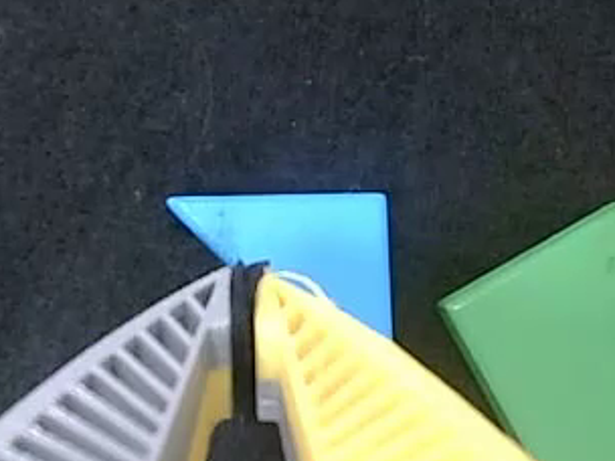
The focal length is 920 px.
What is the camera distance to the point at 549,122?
0.500ft

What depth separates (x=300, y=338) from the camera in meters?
0.12

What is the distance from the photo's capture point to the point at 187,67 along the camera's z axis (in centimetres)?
14.8

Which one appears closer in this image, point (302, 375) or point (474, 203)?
point (302, 375)

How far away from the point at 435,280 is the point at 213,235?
0.120ft

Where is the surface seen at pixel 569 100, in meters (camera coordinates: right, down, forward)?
(0.044, -0.022, 0.153)

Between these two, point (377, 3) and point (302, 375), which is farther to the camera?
point (377, 3)

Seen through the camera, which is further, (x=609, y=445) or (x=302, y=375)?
(x=609, y=445)

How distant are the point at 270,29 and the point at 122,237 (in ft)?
0.14

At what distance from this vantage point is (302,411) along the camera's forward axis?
0.345ft

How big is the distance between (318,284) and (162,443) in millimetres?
49

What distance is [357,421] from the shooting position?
0.10m

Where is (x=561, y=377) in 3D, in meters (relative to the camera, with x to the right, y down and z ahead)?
(0.038, 0.022, 0.143)

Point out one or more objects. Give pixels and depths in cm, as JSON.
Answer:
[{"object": "blue triangle", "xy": [312, 245], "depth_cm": 14.1}]

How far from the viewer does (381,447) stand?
0.10 meters

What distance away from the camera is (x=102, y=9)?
0.485ft

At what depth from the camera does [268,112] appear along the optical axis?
5.86 inches
